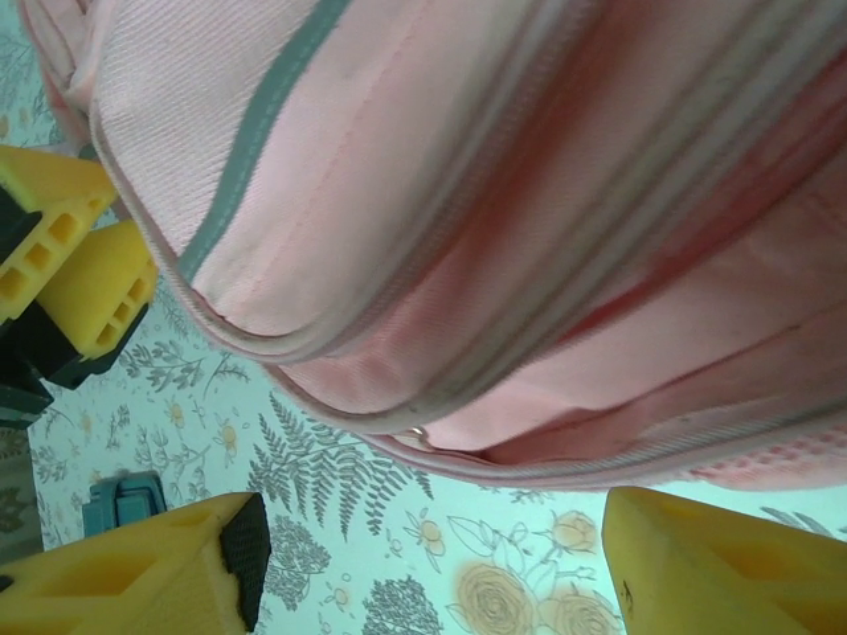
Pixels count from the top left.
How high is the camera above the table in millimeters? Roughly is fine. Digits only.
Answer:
205
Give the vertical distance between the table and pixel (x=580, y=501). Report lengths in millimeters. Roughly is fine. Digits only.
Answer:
0
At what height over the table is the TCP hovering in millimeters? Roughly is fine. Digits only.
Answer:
129
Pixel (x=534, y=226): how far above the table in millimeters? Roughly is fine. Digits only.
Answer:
110
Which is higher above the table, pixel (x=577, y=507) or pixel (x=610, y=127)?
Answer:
pixel (x=610, y=127)
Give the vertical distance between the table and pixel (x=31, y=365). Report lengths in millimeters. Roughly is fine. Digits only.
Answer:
119
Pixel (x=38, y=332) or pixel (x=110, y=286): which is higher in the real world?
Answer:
pixel (x=38, y=332)
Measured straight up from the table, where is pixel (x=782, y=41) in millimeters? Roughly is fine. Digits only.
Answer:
103
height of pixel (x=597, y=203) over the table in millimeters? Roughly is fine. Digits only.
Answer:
109
